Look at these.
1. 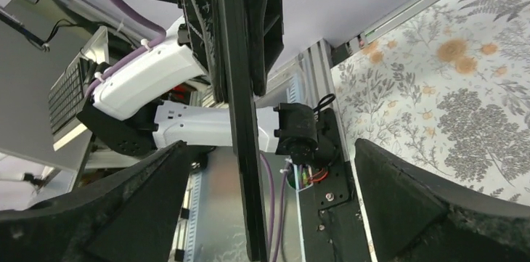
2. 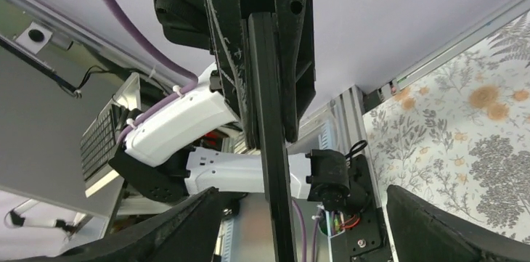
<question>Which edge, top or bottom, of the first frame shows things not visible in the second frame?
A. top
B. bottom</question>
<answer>B</answer>
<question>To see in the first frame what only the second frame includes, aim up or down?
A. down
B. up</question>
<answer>B</answer>
